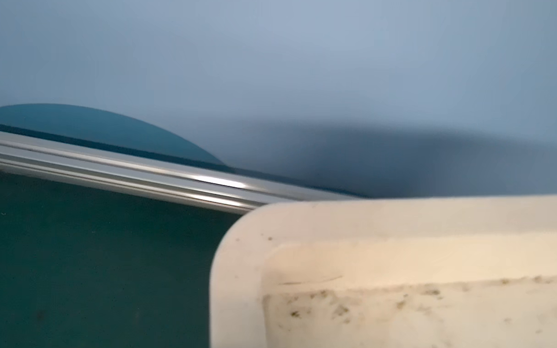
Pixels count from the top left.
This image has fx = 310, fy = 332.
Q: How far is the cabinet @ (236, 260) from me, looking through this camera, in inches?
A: 3.9 in
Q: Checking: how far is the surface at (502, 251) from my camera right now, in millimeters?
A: 126 mm
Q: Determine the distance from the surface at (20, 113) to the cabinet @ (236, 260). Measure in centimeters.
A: 39.4 cm
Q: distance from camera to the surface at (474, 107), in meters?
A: 0.297 m
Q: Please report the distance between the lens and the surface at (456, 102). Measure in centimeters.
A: 29.5 cm
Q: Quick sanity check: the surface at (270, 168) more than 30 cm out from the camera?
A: yes
